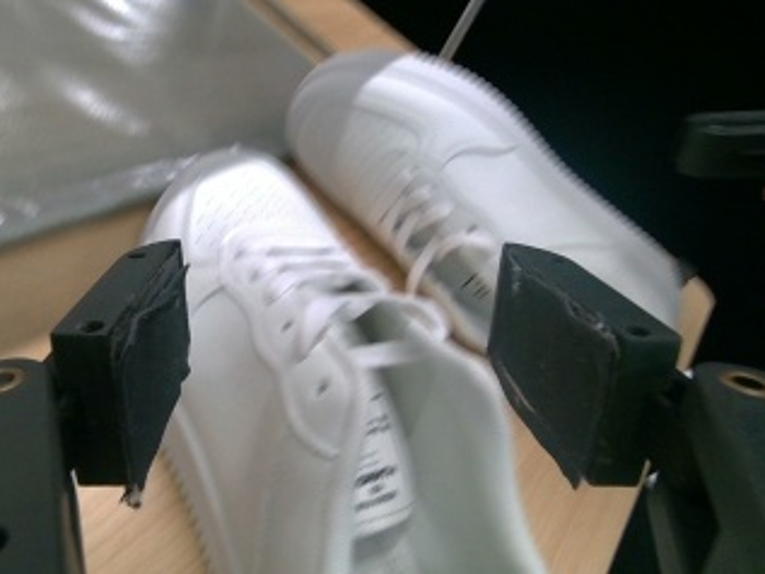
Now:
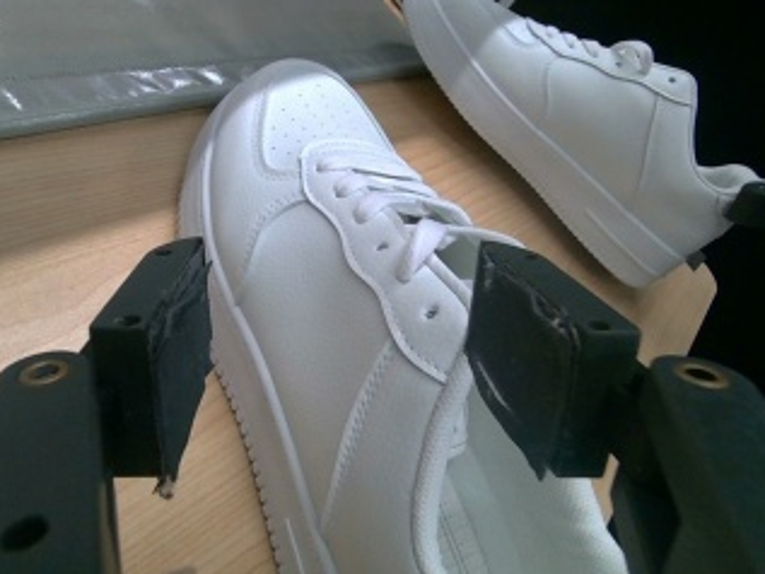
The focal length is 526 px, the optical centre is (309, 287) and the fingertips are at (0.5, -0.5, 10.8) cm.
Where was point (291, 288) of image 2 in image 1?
[212, 374]
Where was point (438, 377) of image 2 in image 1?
[327, 453]
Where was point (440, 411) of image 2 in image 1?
[335, 486]
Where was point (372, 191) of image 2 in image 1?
[283, 272]
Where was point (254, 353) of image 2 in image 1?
[190, 440]
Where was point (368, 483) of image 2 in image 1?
[283, 556]
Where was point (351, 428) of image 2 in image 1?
[263, 507]
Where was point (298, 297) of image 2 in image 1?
[217, 383]
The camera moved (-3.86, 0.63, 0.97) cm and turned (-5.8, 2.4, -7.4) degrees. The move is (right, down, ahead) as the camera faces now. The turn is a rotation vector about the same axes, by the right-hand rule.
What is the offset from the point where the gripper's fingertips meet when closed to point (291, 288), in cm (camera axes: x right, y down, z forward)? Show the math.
In image 1: (212, 374)
Lens distortion: small
Corrected for the turn = (212, 374) rotated by (5.8, -2.4, 7.4) degrees = (183, 306)
Shift in x = 183 - 291 = -108 px
Pixels from centre = 183 - 309 = -126 px
Depth = (focal length * move right - pixels from centre * move ahead) / shift = (526 * (-3.86) - (-126) * 0.97) / (-108) = (-2030.36 - (-122.22)) / (-108) = -1908.14 / (-108) = 17.7 cm
Right of the camera = (x - centre x) * depth / focal length = (291 - 309) * 17.7 / 526 = -0.6 cm
Down from the camera = (y - centre y) * depth / focal length = (288 - 287) * 17.7 / 526 = 0.0 cm
Offset = (right, down, depth) - fingertips = (-0.6, 0.0, 17.7) - (0.5, -0.5, 10.8) = (-1.1, 0.5, 6.9) cm
Would closing now pinch that exact spot? no
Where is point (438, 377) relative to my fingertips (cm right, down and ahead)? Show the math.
In image 1: (327, 453)
Lens distortion: small
Corrected for the turn = (327, 453) rotated by (5.8, -2.4, 7.4) degrees = (287, 396)
Shift in x = 287 - 438 = -151 px
Pixels from centre = 287 - 309 = -22 px
Depth = (focal length * move right - pixels from centre * move ahead) / shift = (526 * (-3.86) - (-22) * 0.97) / (-151) = (-2030.36 - (-21.34)) / (-151) = -2009.02 / (-151) = 13.3 cm
Right of the camera = (x - centre x) * depth / focal length = (438 - 309) * 13.3 / 526 = 3.3 cm
Down from the camera = (y - centre y) * depth / focal length = (377 - 287) * 13.3 / 526 = 2.3 cm
Offset = (right, down, depth) - fingertips = (3.3, 2.3, 13.3) - (0.5, -0.5, 10.8) = (2.8, 2.8, 2.5) cm
Would closing now pinch that exact spot? no
